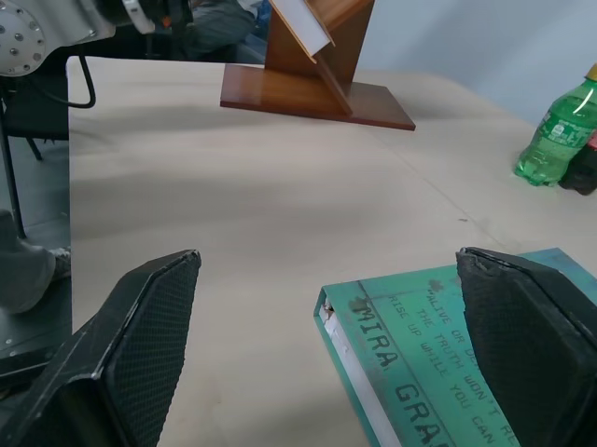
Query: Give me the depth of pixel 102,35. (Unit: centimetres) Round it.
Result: 32
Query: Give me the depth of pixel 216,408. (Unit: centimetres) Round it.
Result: 21
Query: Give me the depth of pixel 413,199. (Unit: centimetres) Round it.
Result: 42
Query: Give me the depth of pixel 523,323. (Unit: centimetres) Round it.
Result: 7
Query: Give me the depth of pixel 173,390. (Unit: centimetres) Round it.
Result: 8
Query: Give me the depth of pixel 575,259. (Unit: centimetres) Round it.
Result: 38
